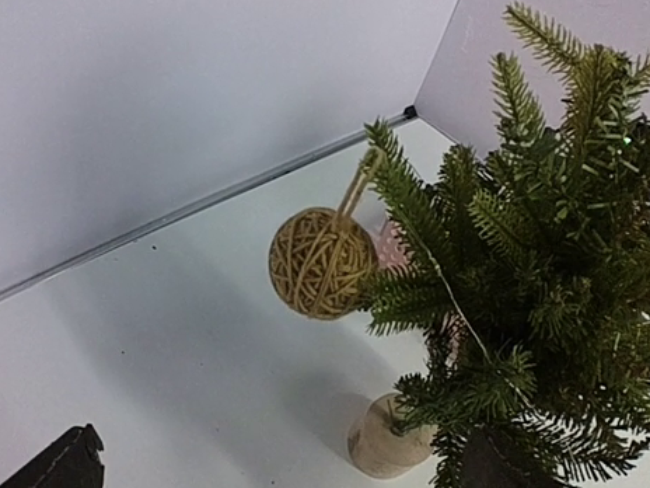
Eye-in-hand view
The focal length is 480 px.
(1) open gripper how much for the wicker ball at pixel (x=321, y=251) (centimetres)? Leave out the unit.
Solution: 4.5
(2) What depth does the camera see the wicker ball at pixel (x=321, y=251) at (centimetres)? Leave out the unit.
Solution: 21.4
